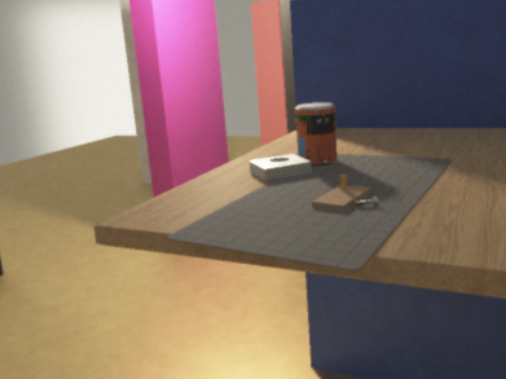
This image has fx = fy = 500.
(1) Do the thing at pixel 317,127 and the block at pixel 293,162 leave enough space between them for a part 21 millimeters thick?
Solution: nope
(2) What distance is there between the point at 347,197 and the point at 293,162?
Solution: 199 millimeters
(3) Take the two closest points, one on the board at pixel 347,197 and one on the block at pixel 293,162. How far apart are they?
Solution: 123 millimeters
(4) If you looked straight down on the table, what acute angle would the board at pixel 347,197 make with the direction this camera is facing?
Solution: 37°
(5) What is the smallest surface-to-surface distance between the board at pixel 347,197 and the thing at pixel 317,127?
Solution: 163 millimeters
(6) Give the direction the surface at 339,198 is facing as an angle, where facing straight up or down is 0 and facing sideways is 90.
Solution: 1°
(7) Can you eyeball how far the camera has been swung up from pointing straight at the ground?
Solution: 74°
